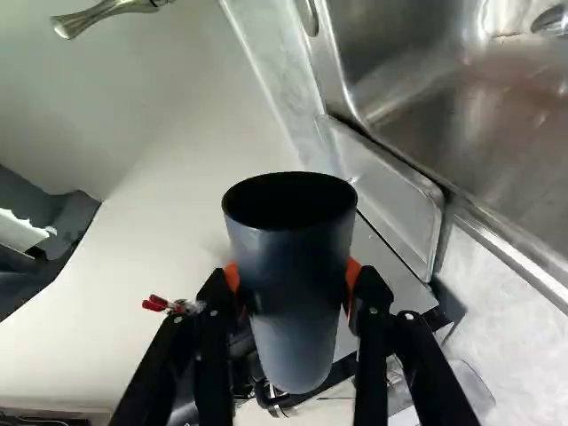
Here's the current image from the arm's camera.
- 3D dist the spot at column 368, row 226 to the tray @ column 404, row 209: 14.1 centimeters
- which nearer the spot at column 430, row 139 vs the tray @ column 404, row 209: The spot at column 430, row 139
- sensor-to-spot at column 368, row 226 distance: 48.5 centimeters
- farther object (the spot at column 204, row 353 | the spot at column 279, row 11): The spot at column 279, row 11
